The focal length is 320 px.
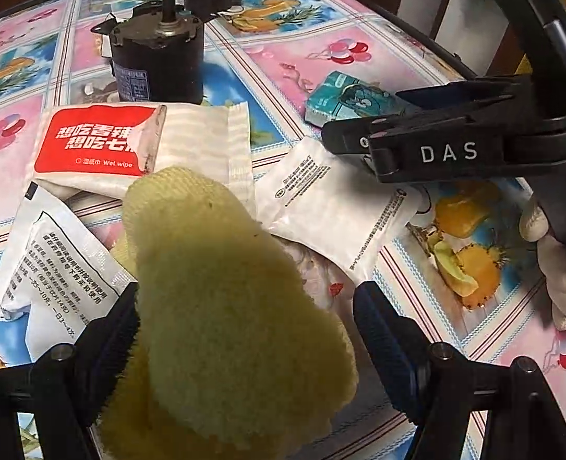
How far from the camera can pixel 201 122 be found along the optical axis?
14.8 centimetres

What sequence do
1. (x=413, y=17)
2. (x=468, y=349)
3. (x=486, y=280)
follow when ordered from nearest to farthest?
(x=468, y=349), (x=486, y=280), (x=413, y=17)

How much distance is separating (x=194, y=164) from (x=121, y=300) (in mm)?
70

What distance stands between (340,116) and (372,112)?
0.90 inches

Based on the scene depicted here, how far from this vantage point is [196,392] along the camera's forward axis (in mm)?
78

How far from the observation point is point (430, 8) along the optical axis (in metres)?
1.15

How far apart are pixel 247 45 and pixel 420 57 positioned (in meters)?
0.16

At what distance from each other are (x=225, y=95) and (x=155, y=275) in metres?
0.16

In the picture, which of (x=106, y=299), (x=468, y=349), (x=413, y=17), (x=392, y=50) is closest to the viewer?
(x=106, y=299)

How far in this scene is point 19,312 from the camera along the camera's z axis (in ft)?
0.34

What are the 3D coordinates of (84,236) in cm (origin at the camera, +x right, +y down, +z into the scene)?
(-8.3, 0.4, 11.8)

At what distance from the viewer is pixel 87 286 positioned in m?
0.11

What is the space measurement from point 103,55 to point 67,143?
6.22 inches

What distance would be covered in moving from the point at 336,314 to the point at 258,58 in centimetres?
21.1

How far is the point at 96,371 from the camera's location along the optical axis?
0.07 metres

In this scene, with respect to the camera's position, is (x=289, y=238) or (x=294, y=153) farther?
(x=294, y=153)

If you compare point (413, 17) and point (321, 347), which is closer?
point (321, 347)

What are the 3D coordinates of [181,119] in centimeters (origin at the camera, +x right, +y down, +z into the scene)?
(-4.8, -5.2, 14.1)

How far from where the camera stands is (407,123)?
0.389 ft

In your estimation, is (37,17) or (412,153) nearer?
(412,153)

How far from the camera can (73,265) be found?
11.2cm

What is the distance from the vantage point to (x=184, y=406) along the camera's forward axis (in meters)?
0.08

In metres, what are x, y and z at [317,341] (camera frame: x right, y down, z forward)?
(0.011, 0.033, 0.090)
